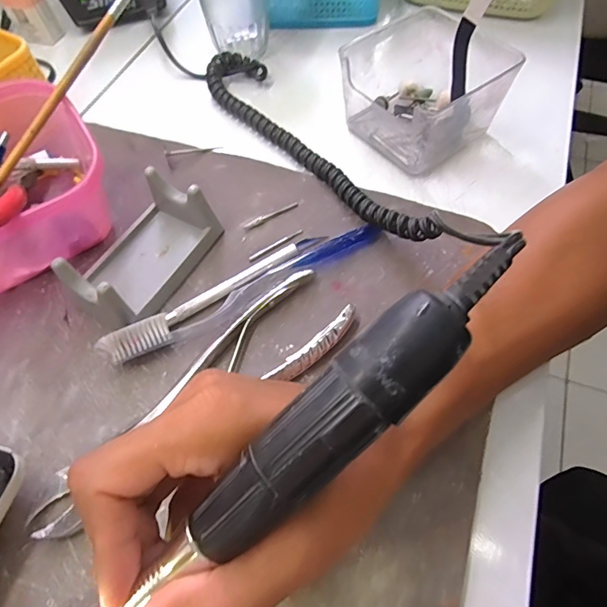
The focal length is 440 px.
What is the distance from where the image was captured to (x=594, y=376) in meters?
1.041

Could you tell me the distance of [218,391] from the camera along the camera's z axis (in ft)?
0.504

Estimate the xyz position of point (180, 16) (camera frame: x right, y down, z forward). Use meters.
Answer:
(-0.128, -0.300, 0.463)

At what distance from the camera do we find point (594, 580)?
380mm

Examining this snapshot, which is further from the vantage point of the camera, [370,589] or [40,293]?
[40,293]

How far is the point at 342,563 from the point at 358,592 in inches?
0.52

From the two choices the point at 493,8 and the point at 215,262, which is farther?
the point at 493,8

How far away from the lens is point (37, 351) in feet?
0.879

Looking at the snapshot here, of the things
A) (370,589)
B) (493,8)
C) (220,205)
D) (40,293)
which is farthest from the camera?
(493,8)

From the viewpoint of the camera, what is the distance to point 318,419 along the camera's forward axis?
0.131m

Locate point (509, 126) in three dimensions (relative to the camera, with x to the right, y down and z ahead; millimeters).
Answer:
(163, -140, 349)

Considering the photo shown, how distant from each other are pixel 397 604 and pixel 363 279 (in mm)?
174

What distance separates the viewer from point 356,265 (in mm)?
290

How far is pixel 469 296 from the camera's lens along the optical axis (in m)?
0.134

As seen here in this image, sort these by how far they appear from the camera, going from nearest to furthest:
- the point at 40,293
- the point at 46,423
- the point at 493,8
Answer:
the point at 46,423 < the point at 40,293 < the point at 493,8

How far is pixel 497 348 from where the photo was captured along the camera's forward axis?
20.3 cm

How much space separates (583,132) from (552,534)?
4.407 ft

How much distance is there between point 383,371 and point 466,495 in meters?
0.130

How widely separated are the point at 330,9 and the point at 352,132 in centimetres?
16.1

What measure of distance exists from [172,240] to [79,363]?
0.097 meters

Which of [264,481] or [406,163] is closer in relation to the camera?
[264,481]

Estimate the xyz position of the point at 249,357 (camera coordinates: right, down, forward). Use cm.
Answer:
(-3.2, 3.2, 25.9)

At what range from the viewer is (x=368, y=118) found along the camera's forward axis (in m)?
0.353
